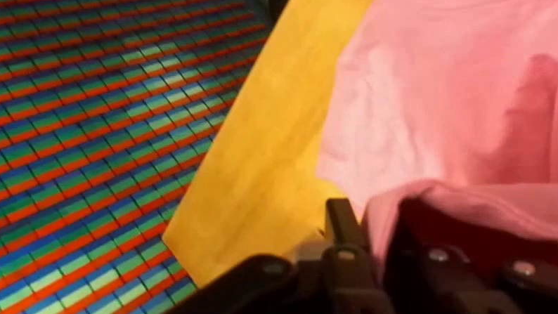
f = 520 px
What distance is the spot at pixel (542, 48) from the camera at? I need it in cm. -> approximately 21.9 centimeters
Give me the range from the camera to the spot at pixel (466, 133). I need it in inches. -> approximately 9.6 inches
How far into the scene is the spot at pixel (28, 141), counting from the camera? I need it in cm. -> approximately 79.5 centimeters
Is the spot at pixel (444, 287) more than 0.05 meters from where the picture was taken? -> yes
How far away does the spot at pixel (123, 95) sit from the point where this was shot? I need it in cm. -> approximately 93.3 centimeters
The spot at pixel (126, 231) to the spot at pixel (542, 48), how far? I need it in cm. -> approximately 67.9 centimeters
